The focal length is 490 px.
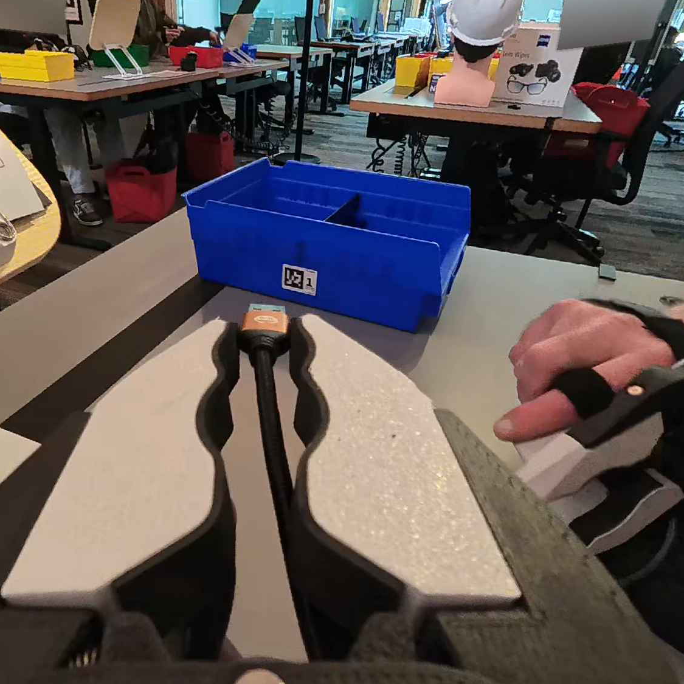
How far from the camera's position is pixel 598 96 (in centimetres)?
223.6

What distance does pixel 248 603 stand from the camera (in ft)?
0.860

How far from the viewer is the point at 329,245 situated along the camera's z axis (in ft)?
1.636

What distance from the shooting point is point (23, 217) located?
25.1 cm

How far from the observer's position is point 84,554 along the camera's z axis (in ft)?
0.199

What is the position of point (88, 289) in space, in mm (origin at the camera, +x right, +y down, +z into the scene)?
(-301, -60, 531)

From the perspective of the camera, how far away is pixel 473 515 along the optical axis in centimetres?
7.6

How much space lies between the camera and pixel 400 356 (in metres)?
0.494

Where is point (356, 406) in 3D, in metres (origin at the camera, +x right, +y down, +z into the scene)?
(0.001, 0.013, 0.095)

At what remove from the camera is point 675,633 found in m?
0.284

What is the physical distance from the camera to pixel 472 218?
2.858 m
